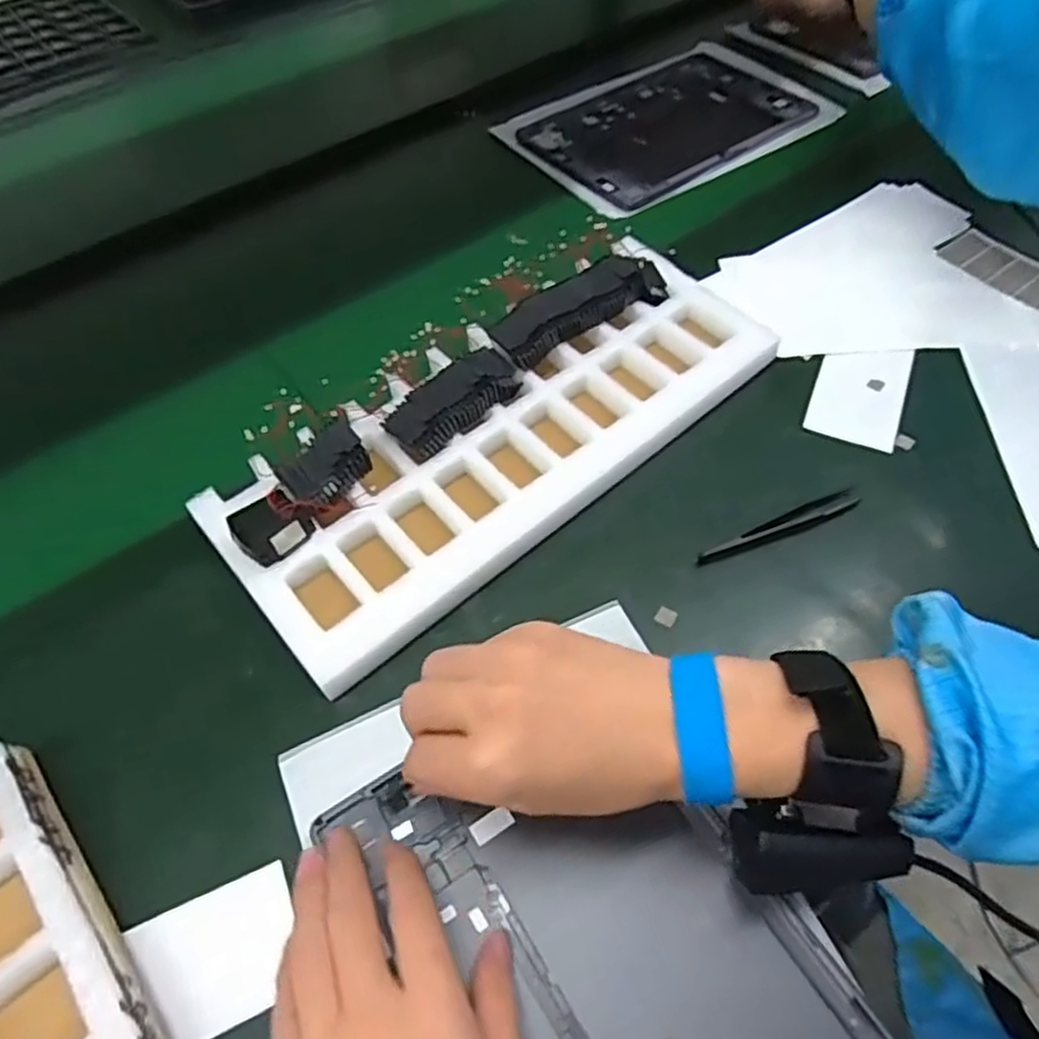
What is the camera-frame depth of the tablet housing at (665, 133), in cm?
73.6
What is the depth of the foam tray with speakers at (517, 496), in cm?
47.9
